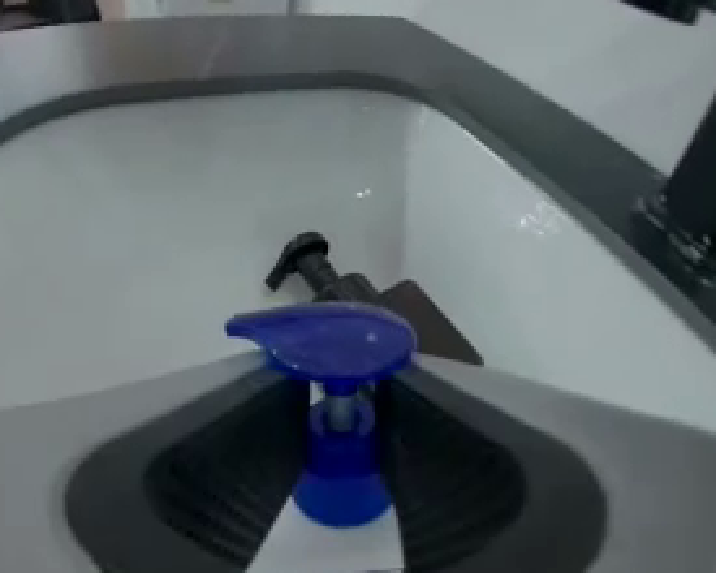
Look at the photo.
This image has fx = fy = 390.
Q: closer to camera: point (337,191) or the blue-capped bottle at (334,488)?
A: blue-capped bottle at (334,488)
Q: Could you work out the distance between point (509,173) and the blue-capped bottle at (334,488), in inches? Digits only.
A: 7
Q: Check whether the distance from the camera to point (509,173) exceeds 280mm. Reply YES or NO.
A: NO
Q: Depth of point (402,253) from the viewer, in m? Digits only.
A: 0.30
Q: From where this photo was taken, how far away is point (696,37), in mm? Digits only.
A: 165
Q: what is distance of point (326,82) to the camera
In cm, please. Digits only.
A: 25
